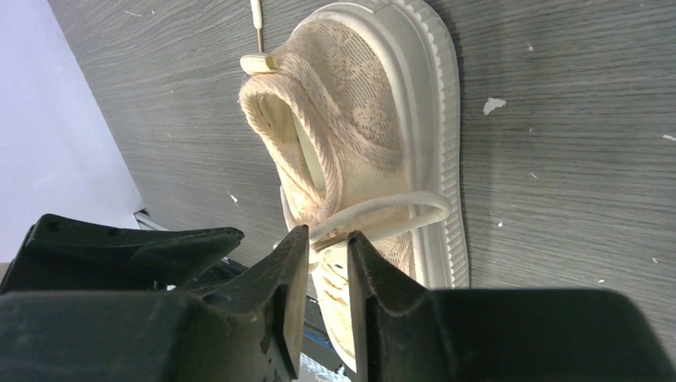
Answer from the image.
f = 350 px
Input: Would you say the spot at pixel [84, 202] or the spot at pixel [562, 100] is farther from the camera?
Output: the spot at pixel [84, 202]
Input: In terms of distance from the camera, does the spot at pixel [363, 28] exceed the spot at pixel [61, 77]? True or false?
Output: false
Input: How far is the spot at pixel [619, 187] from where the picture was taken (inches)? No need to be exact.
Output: 5 inches
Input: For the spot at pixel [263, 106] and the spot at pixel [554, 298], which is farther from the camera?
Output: the spot at pixel [263, 106]
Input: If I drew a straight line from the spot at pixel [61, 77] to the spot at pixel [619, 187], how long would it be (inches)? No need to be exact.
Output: 28 inches
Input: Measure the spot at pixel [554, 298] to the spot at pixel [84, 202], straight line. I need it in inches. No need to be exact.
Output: 29 inches
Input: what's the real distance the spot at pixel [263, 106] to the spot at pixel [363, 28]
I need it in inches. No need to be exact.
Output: 2 inches
